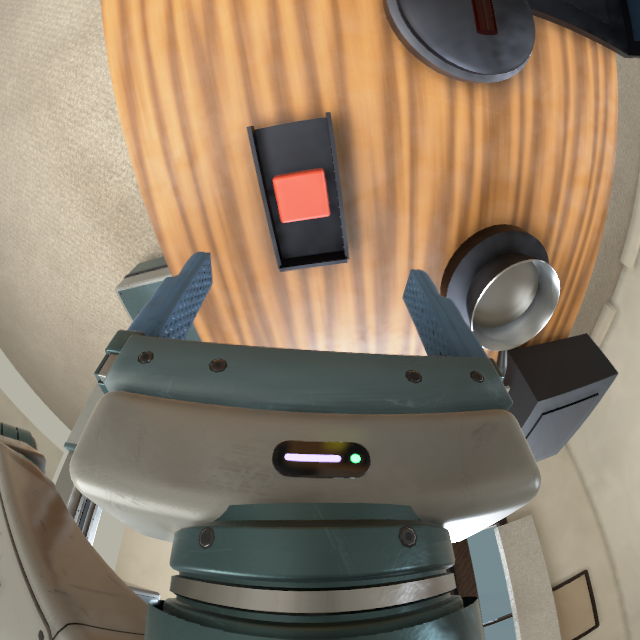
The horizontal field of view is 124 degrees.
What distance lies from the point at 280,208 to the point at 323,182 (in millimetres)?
61

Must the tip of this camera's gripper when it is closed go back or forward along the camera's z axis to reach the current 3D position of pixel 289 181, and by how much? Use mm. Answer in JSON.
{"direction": "forward", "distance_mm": 159}

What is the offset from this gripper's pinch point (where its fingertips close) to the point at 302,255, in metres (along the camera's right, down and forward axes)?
(-0.019, -0.064, 0.242)

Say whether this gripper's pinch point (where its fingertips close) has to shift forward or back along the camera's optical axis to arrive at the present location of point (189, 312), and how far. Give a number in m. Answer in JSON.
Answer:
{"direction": "back", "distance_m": 0.035}

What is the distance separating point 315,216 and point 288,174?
0.06 m

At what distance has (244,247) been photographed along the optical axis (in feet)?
1.34

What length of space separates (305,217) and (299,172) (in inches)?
2.23

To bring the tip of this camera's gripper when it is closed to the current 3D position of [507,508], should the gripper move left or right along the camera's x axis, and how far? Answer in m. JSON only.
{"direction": "right", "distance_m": 0.048}

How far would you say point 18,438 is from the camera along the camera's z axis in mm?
162

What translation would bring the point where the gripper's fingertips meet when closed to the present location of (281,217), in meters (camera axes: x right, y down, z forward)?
(-0.042, -0.101, 0.187)

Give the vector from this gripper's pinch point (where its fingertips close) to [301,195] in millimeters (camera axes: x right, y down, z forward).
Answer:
(-17, -123, 170)

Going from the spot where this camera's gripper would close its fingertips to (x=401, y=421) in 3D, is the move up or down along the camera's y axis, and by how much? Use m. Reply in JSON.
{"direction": "down", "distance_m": 0.048}

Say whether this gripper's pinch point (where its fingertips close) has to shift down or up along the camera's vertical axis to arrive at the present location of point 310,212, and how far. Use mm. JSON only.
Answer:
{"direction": "up", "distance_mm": 106}

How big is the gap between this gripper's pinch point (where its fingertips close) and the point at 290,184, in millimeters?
212

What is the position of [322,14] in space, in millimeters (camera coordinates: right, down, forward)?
(3, -361, 217)

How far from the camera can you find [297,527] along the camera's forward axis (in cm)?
3.6

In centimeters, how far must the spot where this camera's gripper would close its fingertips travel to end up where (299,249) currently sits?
24.8

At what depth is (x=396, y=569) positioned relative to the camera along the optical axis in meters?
0.03

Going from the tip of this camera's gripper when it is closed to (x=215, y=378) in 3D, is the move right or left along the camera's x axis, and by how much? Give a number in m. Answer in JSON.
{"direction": "left", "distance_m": 0.020}

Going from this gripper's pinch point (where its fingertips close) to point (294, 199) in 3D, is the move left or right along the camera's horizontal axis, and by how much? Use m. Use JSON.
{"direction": "left", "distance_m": 0.025}
